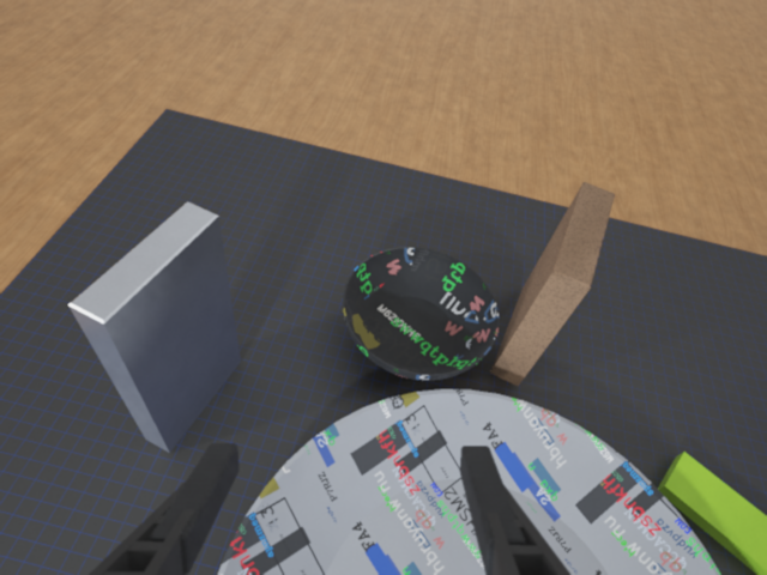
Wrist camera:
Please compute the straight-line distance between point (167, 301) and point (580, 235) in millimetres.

232

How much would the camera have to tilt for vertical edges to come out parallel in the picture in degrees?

51

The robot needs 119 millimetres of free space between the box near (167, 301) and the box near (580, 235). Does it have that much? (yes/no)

yes

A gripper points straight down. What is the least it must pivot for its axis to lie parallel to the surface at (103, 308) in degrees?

90

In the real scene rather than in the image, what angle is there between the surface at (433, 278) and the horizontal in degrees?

50

